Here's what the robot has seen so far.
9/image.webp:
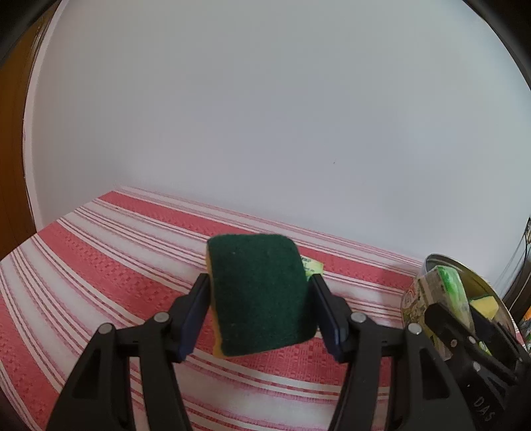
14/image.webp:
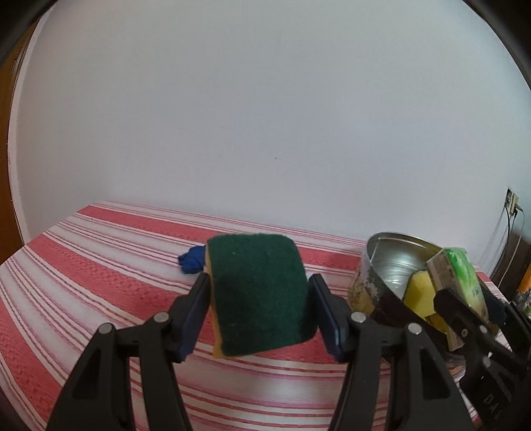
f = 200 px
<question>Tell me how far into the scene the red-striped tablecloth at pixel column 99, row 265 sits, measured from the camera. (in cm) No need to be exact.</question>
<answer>21</answer>
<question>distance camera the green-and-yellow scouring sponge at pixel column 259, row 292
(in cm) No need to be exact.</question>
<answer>10</answer>
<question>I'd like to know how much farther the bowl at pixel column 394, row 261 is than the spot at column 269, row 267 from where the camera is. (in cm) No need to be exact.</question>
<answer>18</answer>
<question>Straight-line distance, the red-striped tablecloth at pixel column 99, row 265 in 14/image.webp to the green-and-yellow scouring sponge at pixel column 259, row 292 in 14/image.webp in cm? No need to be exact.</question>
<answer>25</answer>
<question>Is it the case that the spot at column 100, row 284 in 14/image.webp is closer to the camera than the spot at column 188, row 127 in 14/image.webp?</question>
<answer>yes</answer>
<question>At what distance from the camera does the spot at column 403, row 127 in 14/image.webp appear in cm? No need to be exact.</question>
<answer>31</answer>
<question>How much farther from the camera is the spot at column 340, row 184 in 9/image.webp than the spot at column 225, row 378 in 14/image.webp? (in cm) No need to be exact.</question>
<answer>23</answer>
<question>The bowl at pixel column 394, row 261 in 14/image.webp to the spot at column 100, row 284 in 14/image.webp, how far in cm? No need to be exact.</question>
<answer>42</answer>
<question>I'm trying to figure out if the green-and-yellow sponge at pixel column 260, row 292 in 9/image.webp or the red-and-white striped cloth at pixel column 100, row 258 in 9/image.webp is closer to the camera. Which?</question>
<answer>green-and-yellow sponge</answer>
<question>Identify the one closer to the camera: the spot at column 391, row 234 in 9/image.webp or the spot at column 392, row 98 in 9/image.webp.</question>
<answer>spot at column 392, row 98 in 9/image.webp</answer>
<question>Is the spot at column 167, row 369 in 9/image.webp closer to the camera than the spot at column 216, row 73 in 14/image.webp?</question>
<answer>yes</answer>
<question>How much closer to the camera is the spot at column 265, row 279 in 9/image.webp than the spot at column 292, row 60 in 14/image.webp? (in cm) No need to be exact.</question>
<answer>19</answer>
